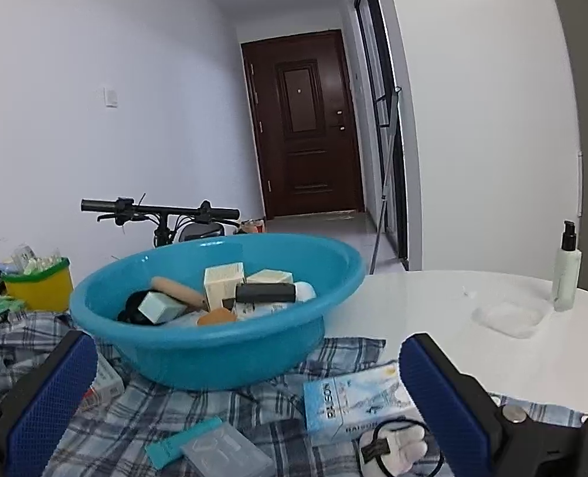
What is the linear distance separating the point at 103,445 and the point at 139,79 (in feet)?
5.691

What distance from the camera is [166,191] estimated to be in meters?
1.828

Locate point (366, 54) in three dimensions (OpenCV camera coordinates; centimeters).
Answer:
(70.3, -164.8, 292.8)

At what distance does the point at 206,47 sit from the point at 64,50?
182.4cm

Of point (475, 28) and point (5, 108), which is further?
point (475, 28)

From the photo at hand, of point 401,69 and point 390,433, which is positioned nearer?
point 390,433

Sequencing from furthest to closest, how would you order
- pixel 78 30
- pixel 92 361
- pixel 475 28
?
pixel 475 28
pixel 78 30
pixel 92 361

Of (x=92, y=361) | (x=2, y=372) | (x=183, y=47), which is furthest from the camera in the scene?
(x=183, y=47)

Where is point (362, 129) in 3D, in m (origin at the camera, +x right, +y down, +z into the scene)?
(0.750, -1.163, 3.712)

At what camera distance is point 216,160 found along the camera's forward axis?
106.40 inches

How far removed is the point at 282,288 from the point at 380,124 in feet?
9.341

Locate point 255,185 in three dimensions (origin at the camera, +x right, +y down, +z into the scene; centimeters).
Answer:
(-42.5, -60.1, 402.4)

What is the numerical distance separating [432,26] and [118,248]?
5.493 feet

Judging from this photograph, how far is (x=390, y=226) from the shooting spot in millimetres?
3212

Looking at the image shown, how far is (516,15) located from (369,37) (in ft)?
5.339

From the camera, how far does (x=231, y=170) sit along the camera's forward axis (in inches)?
123.85

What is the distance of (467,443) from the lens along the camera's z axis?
0.229ft

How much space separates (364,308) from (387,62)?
2.298 metres

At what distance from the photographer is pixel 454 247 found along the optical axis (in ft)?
5.274

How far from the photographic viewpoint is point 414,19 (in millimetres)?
1324

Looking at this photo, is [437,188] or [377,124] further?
[377,124]

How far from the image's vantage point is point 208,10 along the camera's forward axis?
2709 millimetres

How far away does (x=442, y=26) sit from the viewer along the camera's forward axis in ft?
4.318
